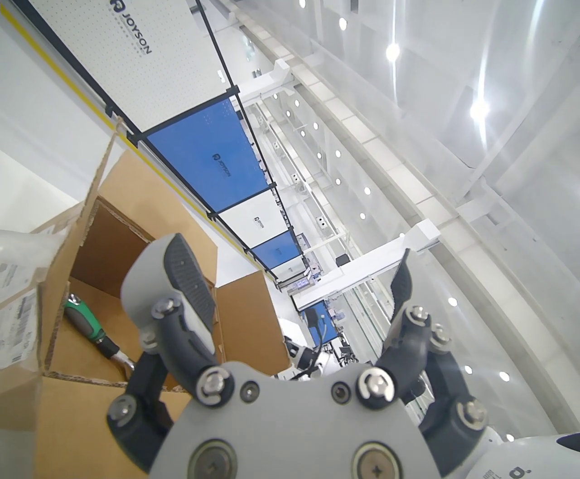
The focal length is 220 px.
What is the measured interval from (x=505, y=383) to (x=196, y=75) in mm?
7844

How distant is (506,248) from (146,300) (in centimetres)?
623.2

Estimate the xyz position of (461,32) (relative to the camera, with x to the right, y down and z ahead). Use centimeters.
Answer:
(279.7, -348.0, 321.8)

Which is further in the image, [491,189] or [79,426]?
[491,189]

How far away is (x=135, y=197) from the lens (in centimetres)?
34.4

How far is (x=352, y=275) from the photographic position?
6.22 metres

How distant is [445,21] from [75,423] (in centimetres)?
576.7

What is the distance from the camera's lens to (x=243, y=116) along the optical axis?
2.43 m

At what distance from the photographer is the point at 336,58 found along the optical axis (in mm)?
5778

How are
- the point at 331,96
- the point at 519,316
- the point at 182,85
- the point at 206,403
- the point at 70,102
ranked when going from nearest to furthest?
the point at 206,403
the point at 70,102
the point at 182,85
the point at 519,316
the point at 331,96

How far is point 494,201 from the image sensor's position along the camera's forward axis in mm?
4185

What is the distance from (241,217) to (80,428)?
3.77 meters

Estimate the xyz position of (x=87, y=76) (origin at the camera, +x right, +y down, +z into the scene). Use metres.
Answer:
(-1.705, -1.334, 1.602)

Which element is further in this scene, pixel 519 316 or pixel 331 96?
pixel 331 96

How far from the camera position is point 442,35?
3.49m

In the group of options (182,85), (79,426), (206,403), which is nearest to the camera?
(206,403)

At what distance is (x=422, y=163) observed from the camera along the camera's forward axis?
5215 mm

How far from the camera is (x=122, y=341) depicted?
0.38 metres

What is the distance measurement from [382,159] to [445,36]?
2.67 metres

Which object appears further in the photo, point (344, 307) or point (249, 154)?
point (344, 307)

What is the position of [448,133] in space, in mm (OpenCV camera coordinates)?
(3199, -2216, 4356)

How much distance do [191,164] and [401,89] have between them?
4.93 metres

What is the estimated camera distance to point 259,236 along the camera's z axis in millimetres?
4428
